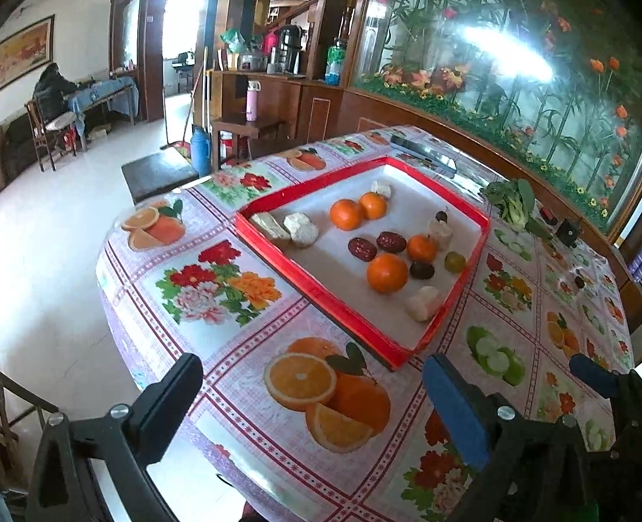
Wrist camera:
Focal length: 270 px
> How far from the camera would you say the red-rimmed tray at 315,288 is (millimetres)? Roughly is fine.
197
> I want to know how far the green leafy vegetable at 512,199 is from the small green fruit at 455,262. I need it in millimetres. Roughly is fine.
299
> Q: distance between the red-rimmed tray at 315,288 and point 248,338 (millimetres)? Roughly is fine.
62
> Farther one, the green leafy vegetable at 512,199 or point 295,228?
green leafy vegetable at 512,199
